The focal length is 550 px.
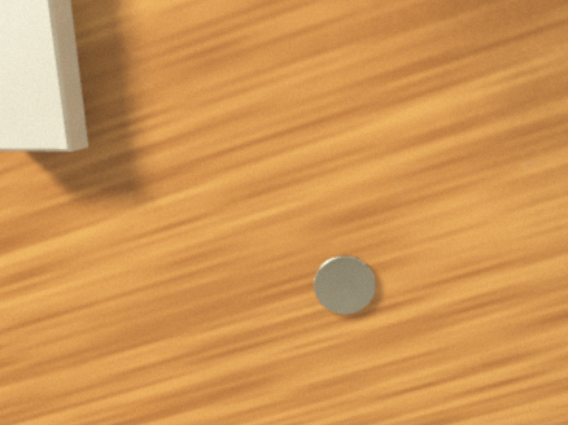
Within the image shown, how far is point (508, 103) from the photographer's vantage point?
17.1 cm

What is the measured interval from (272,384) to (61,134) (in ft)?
0.367

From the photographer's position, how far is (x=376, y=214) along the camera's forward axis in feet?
0.604

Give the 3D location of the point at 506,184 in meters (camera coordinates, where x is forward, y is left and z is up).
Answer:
(0.177, -0.074, 0.009)

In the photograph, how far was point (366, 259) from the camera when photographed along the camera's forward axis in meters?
0.188

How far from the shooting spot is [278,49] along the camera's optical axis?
0.175 m

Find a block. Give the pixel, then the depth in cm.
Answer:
[26,40], 16.9 cm

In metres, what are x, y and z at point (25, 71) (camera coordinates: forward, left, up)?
(0.171, 0.076, 0.041)

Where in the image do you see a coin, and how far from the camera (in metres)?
[344, 284], 0.189 metres

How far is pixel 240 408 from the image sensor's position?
0.207 m

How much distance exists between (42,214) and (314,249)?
0.094 meters

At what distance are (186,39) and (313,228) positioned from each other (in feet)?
0.237

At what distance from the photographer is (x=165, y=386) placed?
8.18 inches

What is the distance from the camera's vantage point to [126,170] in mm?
189

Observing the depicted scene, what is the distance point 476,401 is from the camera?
19.7 cm
